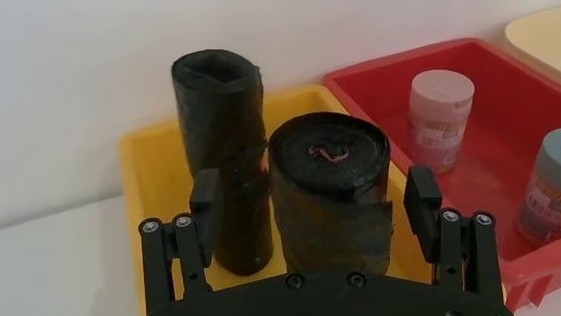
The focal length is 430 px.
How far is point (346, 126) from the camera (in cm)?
18.3
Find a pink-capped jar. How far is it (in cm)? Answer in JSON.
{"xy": [441, 94], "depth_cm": 35.5}
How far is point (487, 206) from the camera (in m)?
0.369
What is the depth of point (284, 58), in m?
0.376
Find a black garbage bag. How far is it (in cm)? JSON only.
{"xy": [217, 83], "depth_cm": 20.6}
